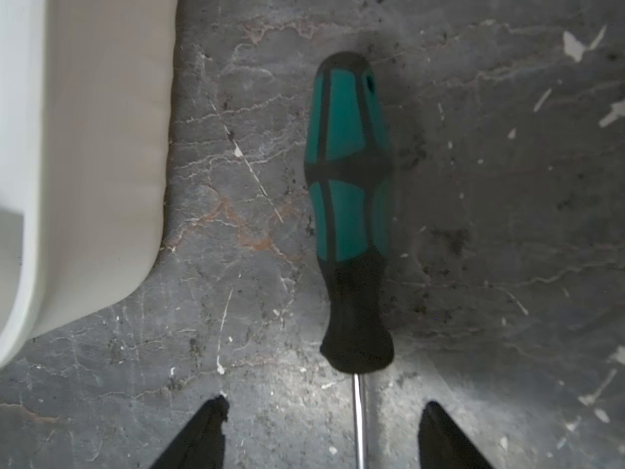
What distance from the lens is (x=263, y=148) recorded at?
0.14 metres

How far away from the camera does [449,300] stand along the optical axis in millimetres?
123

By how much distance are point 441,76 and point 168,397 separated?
185 mm

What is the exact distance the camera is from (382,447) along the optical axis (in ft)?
0.45

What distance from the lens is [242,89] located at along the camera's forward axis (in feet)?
0.48

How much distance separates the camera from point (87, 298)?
0.435 ft

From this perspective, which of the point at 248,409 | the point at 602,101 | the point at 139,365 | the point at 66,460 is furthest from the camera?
the point at 66,460

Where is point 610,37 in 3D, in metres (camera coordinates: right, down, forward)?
(0.094, -0.058, 0.099)

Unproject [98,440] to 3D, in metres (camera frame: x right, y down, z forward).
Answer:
(-0.118, 0.107, 0.194)

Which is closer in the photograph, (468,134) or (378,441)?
(468,134)

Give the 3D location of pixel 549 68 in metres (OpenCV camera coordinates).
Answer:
(0.079, -0.052, 0.106)

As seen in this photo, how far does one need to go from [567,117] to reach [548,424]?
9.8cm

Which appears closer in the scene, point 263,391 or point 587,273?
point 587,273

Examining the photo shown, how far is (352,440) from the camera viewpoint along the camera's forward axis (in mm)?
141

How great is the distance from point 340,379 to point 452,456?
0.07 metres

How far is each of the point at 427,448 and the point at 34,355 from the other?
22.9cm

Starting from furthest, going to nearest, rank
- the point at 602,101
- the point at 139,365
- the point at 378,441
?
the point at 139,365
the point at 378,441
the point at 602,101

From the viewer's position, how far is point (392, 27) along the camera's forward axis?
12.2 centimetres

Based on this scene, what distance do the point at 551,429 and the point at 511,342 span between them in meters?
0.03

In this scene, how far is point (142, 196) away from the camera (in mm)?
144

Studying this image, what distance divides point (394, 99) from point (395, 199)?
0.04m

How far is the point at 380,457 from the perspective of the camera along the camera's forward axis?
137 mm

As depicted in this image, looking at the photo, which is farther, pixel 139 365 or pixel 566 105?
pixel 139 365
